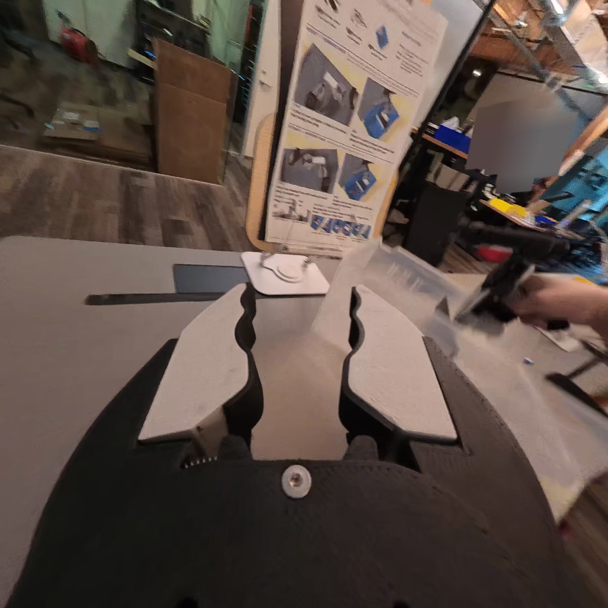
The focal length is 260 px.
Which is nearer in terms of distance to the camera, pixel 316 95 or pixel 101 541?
pixel 101 541

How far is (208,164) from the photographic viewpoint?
2504 millimetres

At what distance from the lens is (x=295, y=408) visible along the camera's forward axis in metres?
0.424

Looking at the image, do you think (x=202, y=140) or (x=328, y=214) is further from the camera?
(x=202, y=140)

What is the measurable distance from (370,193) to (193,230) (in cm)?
172.9

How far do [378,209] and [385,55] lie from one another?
0.861 ft

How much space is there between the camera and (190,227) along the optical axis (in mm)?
1965

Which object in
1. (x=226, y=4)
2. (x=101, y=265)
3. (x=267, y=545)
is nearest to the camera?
(x=267, y=545)

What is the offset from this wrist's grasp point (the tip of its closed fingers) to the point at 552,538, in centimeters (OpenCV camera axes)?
(4.5, 5.1, -9.8)

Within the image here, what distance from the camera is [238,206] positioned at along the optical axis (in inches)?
98.54

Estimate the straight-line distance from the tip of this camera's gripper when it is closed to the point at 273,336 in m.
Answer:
0.389

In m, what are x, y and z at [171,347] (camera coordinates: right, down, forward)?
(-0.045, 0.015, 0.087)

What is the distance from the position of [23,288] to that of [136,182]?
88.15 inches

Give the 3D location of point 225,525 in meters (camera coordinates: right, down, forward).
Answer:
(-0.014, 0.039, 0.044)

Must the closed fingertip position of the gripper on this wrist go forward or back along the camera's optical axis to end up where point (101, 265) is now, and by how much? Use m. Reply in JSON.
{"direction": "forward", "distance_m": 0.346}

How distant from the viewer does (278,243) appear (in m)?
0.506

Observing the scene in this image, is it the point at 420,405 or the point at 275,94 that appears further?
the point at 275,94

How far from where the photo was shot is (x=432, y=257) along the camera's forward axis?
4.515ft

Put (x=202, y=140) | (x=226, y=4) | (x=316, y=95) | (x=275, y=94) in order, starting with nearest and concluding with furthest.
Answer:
(x=316, y=95) → (x=202, y=140) → (x=275, y=94) → (x=226, y=4)

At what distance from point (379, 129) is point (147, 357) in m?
0.590

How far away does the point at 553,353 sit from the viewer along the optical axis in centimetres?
101.7

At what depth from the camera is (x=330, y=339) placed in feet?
1.438

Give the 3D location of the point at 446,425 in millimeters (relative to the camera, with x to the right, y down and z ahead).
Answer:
(35, 30, 64)

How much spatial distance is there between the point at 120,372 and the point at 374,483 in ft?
1.391

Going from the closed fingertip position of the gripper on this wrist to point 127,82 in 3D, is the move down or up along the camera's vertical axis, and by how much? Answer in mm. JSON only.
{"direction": "up", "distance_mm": 3846}

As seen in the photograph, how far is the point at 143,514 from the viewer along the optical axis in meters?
0.045

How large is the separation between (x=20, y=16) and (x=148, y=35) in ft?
5.575
